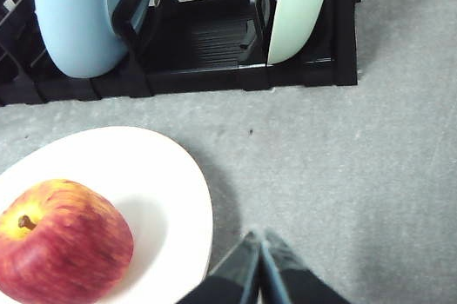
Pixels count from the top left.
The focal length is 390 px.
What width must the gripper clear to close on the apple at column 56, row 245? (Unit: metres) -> About 0.075 metres.
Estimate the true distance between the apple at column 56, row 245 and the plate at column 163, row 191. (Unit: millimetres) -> Somewhere around 92 millimetres.
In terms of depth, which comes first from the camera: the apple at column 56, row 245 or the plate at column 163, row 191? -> The apple sits closer.
